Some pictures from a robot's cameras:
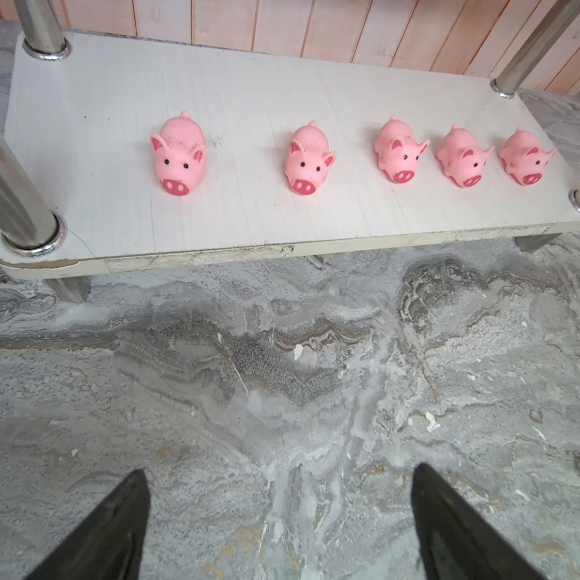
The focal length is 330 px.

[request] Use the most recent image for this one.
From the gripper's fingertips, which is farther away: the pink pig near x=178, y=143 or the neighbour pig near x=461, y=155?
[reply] neighbour pig
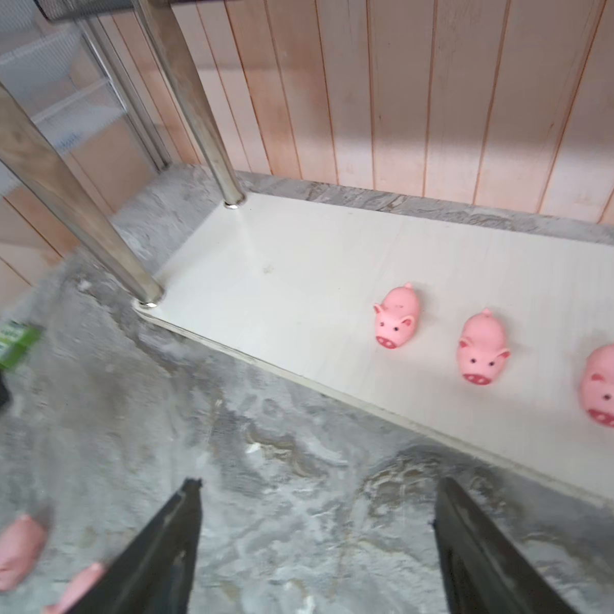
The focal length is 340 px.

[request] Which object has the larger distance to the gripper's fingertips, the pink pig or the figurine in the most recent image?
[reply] figurine
